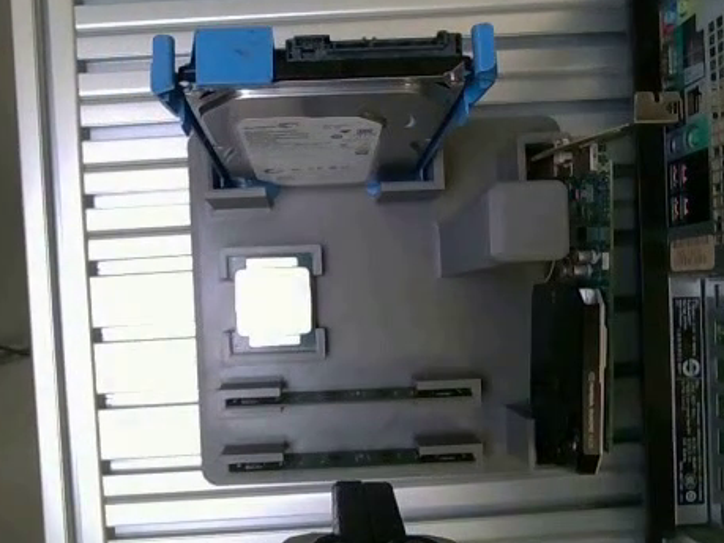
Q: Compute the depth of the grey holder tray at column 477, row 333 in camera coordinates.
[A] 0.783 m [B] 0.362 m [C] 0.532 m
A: B
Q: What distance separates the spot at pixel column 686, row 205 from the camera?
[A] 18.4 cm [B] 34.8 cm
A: B
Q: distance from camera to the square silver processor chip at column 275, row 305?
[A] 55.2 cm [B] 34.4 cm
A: B
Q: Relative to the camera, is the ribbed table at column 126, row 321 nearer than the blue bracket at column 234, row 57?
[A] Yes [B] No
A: B
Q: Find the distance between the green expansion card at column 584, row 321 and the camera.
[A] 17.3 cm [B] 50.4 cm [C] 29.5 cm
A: C
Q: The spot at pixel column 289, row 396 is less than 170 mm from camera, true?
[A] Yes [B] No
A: B
